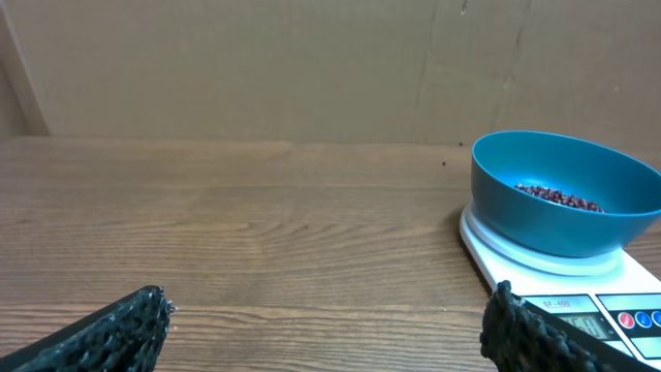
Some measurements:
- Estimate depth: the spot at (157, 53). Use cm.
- ~54.0 cm
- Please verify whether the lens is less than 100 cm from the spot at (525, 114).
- yes
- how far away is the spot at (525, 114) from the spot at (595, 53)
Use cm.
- ~13.5 cm
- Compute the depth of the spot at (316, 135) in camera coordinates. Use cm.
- ~61.8 cm
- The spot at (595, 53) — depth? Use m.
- ~0.546 m
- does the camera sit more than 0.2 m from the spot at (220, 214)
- yes
